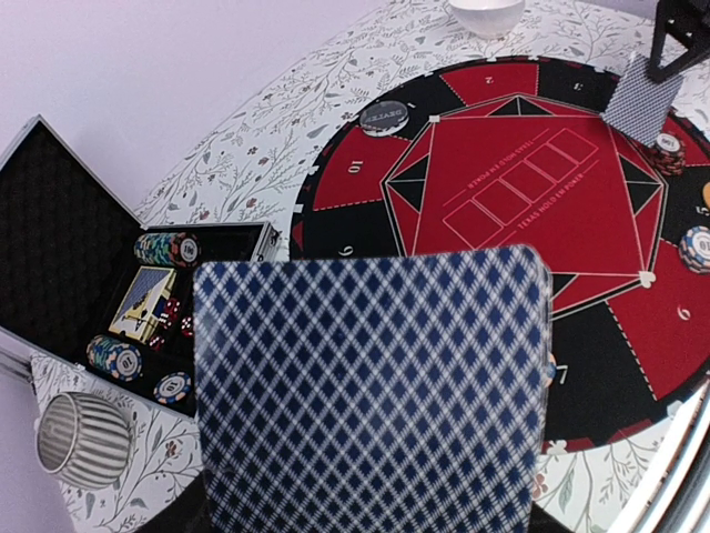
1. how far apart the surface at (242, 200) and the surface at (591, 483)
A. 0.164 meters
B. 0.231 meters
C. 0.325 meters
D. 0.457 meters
D
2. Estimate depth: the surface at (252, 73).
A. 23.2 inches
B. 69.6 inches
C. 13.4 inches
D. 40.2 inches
A
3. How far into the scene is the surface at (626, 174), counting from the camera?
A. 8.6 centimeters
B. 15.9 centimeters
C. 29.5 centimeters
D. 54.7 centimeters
C
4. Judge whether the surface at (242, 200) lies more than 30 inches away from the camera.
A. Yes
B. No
B
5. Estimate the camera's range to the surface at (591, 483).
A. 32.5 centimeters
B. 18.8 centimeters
B
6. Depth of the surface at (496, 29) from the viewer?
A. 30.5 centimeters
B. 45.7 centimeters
B
